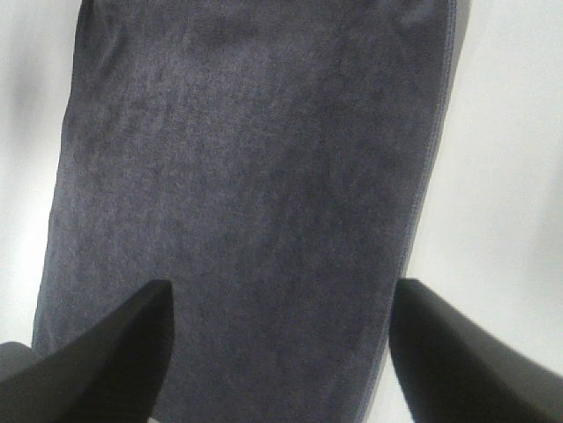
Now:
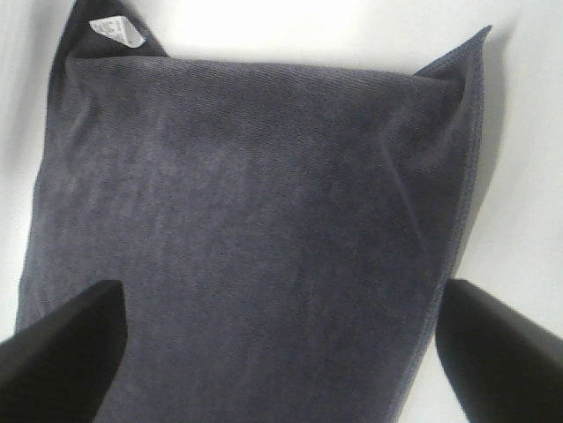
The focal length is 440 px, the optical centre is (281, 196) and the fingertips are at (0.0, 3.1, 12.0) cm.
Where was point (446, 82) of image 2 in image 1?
out of view
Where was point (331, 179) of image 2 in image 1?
[341, 55]
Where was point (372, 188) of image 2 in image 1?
[375, 55]
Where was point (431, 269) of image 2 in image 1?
[429, 105]
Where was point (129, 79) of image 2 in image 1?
[156, 1]
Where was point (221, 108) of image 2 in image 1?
[242, 12]
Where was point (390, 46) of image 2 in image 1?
out of view
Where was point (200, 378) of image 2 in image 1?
[237, 256]
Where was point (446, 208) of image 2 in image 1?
[436, 49]
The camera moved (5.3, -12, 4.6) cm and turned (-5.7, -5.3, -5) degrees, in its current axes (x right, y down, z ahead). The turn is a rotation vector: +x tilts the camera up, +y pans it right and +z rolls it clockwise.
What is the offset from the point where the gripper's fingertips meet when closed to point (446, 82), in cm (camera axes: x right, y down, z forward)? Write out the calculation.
Same point in image 1: out of view, so can't triangulate
Estimated depth ~ 23.1 cm
Right of the camera = (x - centre x) * depth / focal length = (446 - 281) * 23.1 / 440 = 8.7 cm
Down from the camera = (y - centre y) * depth / focal length = (82 - 196) * 23.1 / 440 = -6.0 cm
Offset = (right, down, depth) - fingertips = (8.7, -6.0, 23.1) - (0.0, 3.1, 12.0) = (8.7, -9.1, 11.1) cm
Would the fingertips close on that exact spot? no
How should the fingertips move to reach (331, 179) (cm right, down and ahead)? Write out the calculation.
Same point in image 1: (341, 55)
Lens distortion: small
With the camera's turn undone = (341, 55) rotated by (5.7, 5.3, 5) degrees = (401, 10)
Shift in y = 10 - 179 = -169 px
Pixels from centre = 10 - 196 = -186 px
Depth = (focal length * move down - pixels from centre * move ahead) / shift = (440 * (-12) - (-186) * 4.6) / (-169) = (-5280 - (-855.6)) / (-169) = -4424.4 / (-169) = 26.2 cm
Right of the camera = (x - centre x) * depth / focal length = (331 - 281) * 26.2 / 440 = 3.0 cm
Down from the camera = (y - centre y) * depth / focal length = (179 - 196) * 26.2 / 440 = -1.0 cm
Offset = (right, down, depth) - fingertips = (3.0, -1.0, 26.2) - (0.0, 3.1, 12.0) = (3.0, -4.1, 14.2) cm
Would the fingertips close on that exact spot? no
